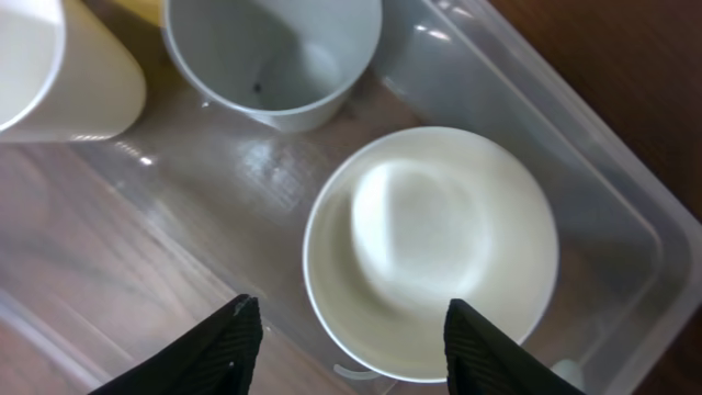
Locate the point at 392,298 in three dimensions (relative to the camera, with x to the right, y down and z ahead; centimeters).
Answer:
(2.7, 6.2, 21.4)

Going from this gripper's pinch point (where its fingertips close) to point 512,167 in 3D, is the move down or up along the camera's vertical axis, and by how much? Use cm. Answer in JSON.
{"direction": "up", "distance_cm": 4.8}

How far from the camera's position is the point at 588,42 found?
227mm

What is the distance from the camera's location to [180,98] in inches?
8.28

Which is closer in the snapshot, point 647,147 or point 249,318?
point 249,318

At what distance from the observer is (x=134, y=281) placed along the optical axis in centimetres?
21.4

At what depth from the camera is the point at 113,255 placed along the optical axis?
0.212 metres

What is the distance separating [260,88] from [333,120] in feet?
0.155

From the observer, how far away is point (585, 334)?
237mm

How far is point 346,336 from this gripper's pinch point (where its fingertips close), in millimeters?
86

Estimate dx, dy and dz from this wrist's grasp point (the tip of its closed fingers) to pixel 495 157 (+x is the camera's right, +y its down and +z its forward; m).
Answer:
(0.068, -0.052, 0.068)

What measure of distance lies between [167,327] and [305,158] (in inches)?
5.26

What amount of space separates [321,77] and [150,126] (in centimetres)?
10.6

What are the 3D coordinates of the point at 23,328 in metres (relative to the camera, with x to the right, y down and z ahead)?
(-0.193, 0.079, 0.211)

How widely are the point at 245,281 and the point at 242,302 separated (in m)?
0.140

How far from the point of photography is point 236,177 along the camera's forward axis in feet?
0.705

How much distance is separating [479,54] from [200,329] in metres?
0.221

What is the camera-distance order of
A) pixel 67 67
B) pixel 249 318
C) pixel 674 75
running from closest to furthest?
pixel 249 318 → pixel 67 67 → pixel 674 75

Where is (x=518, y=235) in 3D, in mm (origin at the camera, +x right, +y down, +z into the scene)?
(85, 20, 178)

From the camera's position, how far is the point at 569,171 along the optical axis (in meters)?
0.231

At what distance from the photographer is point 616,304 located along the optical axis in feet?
0.780

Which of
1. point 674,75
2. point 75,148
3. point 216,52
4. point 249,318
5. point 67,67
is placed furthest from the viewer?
point 674,75

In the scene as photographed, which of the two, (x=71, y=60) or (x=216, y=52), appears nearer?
(x=71, y=60)

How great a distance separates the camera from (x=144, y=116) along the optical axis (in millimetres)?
210

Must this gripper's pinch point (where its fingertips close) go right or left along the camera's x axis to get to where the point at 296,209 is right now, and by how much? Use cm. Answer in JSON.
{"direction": "left", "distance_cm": 3.1}

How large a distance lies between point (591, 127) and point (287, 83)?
0.197 m

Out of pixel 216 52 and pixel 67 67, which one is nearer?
pixel 67 67
